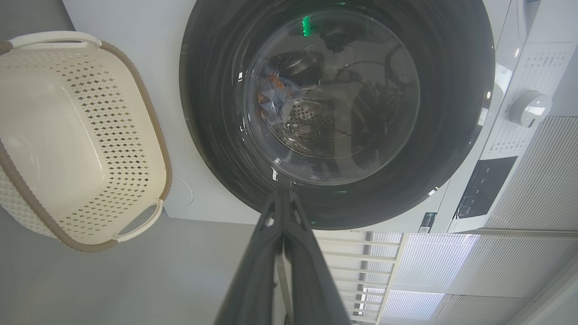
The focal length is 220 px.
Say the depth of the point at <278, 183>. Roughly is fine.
43 cm
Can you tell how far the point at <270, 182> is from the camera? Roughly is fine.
42 cm
